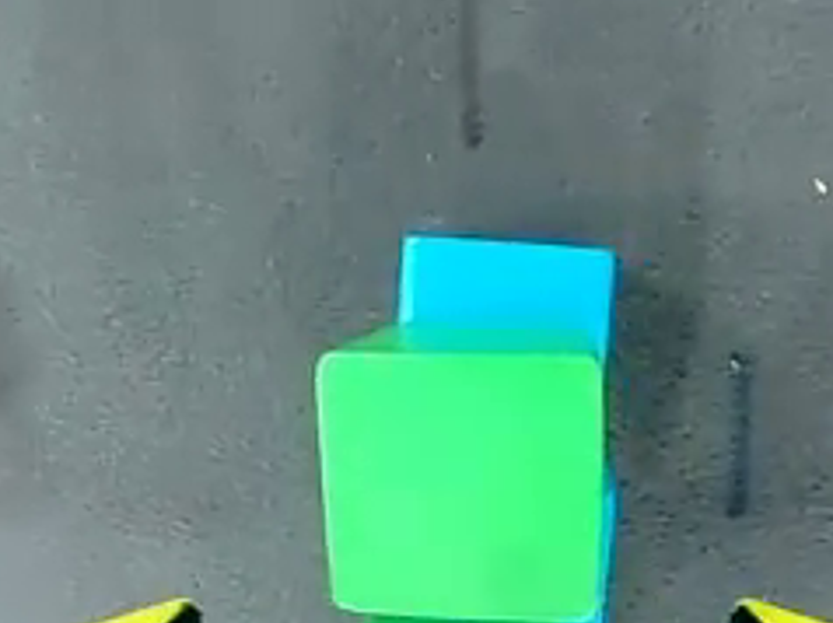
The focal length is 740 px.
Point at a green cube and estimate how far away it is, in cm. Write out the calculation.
Pixel: (456, 432)
Edge pixels: (323, 476), (603, 476)
Size in pixels = 603 - 323 = 280 px
True size ≈ 2.9 cm
Distance from the camera = focal length · true size / size in pixels = 740 · 2.9 / 280 = 7.7 cm
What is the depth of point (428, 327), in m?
0.095
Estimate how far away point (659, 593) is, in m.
0.135
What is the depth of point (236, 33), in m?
0.130
